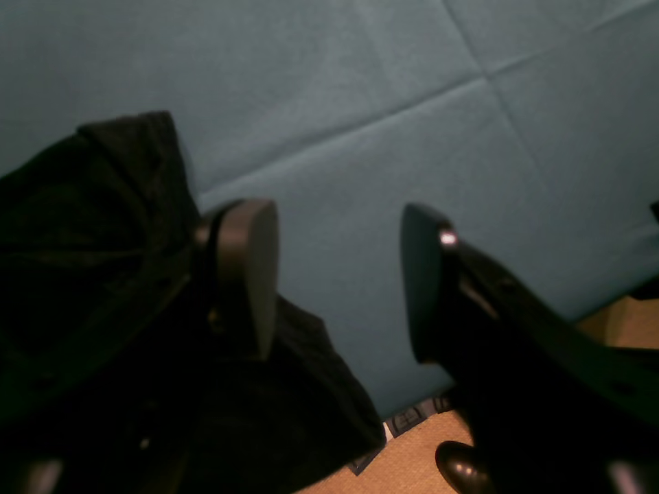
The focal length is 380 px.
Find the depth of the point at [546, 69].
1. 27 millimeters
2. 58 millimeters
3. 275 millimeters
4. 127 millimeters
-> 3
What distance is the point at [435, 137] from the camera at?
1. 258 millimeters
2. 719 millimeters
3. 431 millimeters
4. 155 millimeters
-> 1
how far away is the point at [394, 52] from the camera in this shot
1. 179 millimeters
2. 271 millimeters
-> 2
